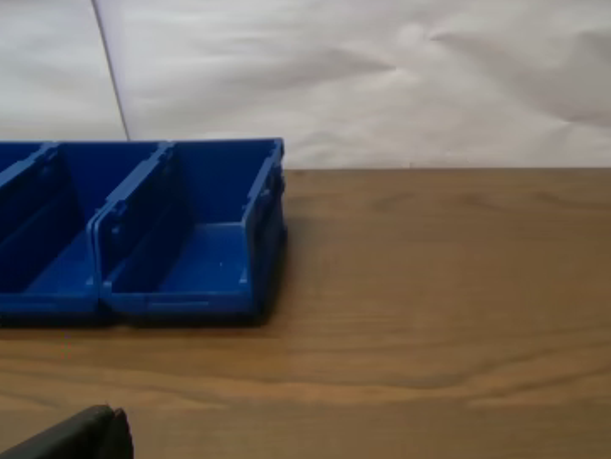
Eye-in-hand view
Say how much deeper the spot at (407, 61) sits than the blue tray seen at (77, 295). Give it in mm. -> 166 mm
Say how much deeper the spot at (522, 58) sits than the spot at (374, 276). Give it in mm. -> 99 mm
Say how much deeper the spot at (354, 83) sits than the spot at (432, 446). Give it in mm. -> 283 mm
Taking depth into account, what's the distance between the blue tray seen at (77, 295) and the spot at (522, 58)? Give it in mm. -> 446 mm
Give the 3D distance separating the spot at (374, 276) and the spot at (407, 61). Give it in mm. -> 241 mm
What is the distance between the camera and the spot at (171, 344)? Give it in mm. -> 386 mm
Find the distance between the spot at (354, 83) and the spot at (432, 446). Give it in mm. -> 388 mm
